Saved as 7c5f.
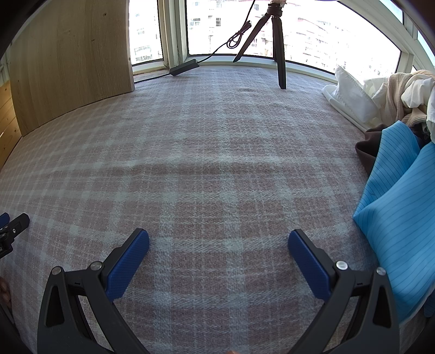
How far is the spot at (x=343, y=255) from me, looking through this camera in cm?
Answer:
9.7 centimetres.
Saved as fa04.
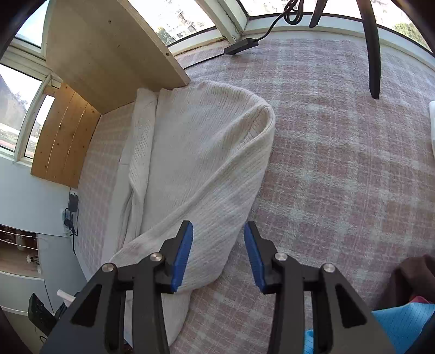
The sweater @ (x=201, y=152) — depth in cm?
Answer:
21.3 centimetres.
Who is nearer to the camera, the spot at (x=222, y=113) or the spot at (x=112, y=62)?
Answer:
The spot at (x=222, y=113).
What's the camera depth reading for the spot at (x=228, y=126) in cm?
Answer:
19.1 centimetres.
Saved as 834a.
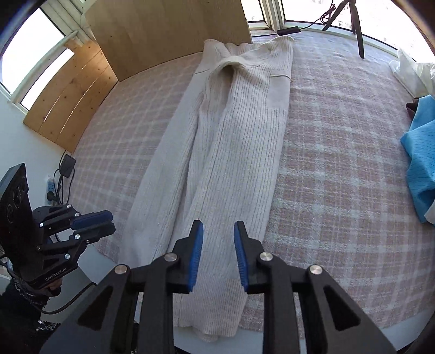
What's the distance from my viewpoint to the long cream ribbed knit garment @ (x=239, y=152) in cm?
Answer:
13.8 centimetres.
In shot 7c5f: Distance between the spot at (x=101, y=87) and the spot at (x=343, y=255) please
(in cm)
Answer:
46.5 centimetres.
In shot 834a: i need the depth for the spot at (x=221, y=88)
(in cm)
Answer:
17.3 centimetres.
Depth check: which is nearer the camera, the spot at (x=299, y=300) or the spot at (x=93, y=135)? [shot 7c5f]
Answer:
The spot at (x=299, y=300).
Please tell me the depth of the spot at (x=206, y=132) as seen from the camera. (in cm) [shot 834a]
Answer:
15.9 centimetres.
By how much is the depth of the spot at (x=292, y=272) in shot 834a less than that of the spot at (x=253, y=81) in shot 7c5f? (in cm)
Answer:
22.2 centimetres.
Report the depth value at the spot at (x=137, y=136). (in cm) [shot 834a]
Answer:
21.8 centimetres.
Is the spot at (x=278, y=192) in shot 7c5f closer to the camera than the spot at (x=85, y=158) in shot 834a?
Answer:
Yes.
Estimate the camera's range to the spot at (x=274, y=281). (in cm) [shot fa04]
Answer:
6.6 centimetres.
